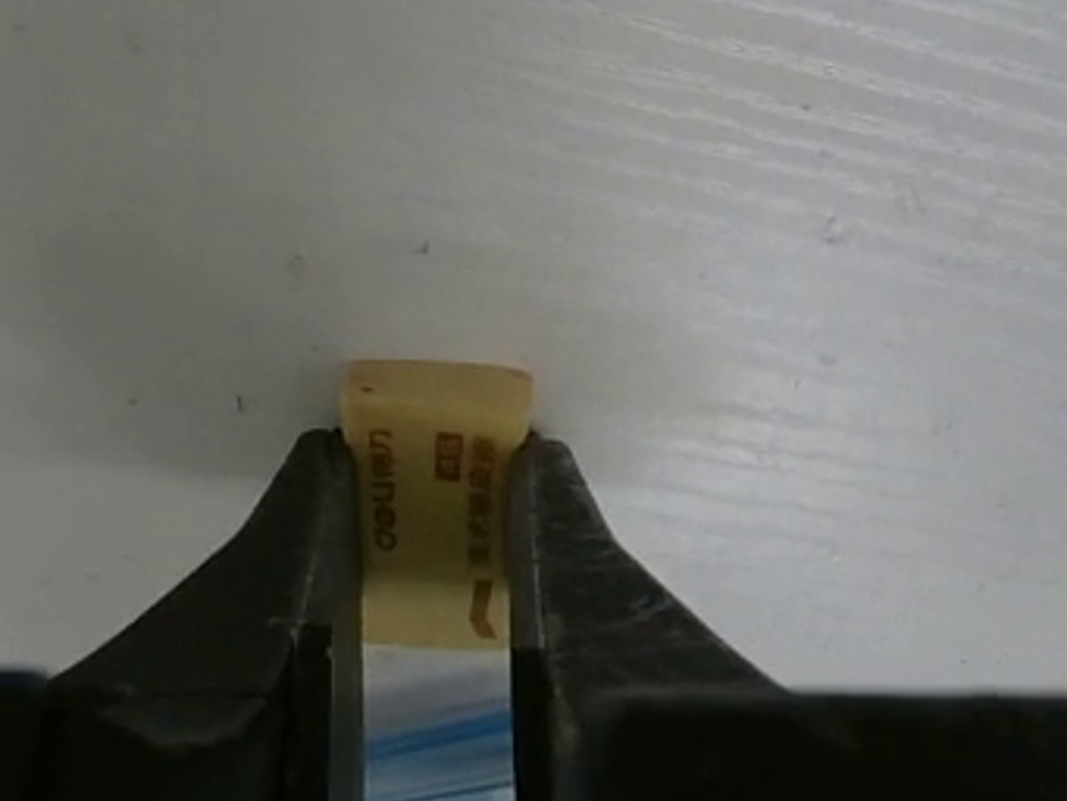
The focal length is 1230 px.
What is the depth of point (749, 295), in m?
0.142
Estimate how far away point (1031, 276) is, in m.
0.141
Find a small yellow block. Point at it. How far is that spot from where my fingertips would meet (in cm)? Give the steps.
Where the fingertips would meet: pixel (458, 461), depth ≈ 14.9 cm
Small yellow block: pixel (430, 427), depth ≈ 13.8 cm
Forward = object depth - fingertip depth = 13.8 - 14.9 = -1.1 cm
Right of the fingertips ≈ -0.3 cm
Down from the fingertips ≈ -0.5 cm
Total distance = sqrt(forward^2 + right^2 + down^2) = sqrt((-1.1)^2 + (-0.3)^2 + (-0.5)^2) = 1.2 cm
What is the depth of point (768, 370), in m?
0.145
